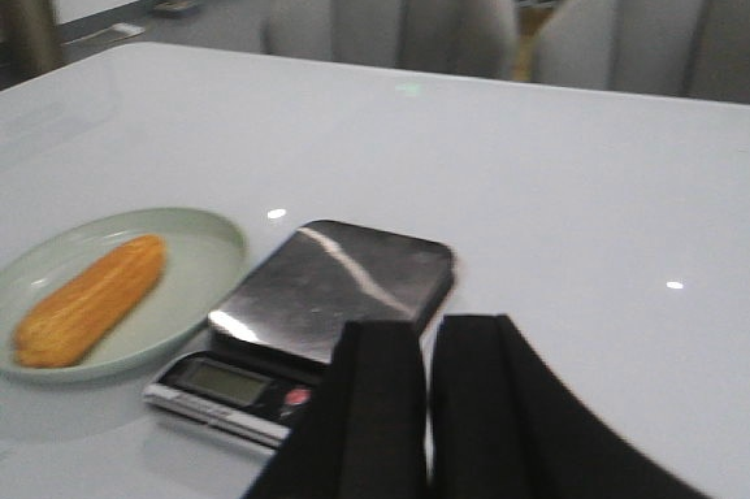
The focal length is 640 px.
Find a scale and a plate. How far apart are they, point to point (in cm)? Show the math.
Scale: at (247, 387), depth ≈ 39.6 cm
Plate: at (206, 244), depth ≈ 55.8 cm
Offset across the image ≈ 10.7 cm
Depth offset = 55.8 - 39.6 = 16.2 cm
Distance = √(offset across the image² + depth offset²) = √(10.7² + 16.2²) = 19.4 cm
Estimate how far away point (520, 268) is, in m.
0.529
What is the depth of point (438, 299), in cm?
44.8
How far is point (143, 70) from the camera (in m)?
1.004
